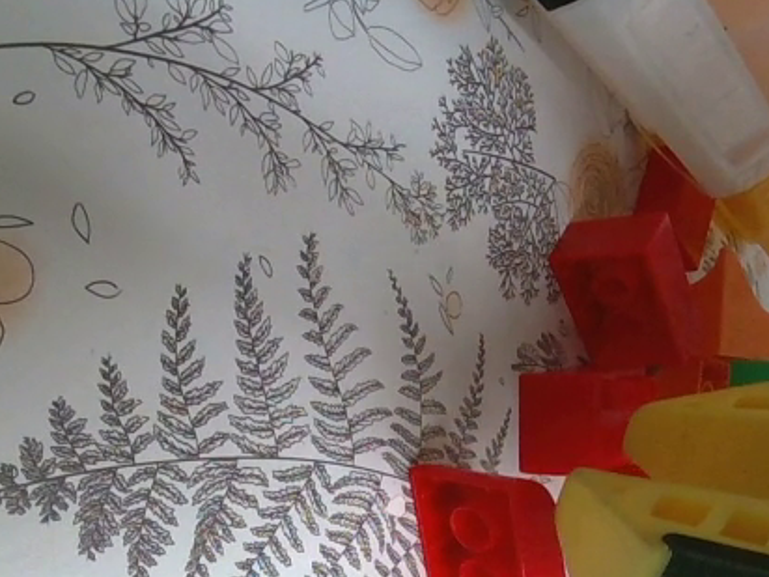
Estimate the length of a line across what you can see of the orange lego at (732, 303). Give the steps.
Physical size ≈ 3.9 cm
Opposite edges: (729, 250), (737, 357)
Size in pixels = √((737 - 729)² + (357 - 250)²) = 107 px
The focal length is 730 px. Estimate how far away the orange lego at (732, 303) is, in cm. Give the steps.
Distance = focal length · physical size / size in pixels = 730 · 3.9 / 107 = 26.6 cm
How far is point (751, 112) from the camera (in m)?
0.232
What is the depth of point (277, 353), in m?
0.162
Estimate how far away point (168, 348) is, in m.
0.143
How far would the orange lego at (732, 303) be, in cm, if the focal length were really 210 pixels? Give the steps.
Distance = focal length · physical size / size in pixels = 210 · 3.9 / 107 = 7.7 cm
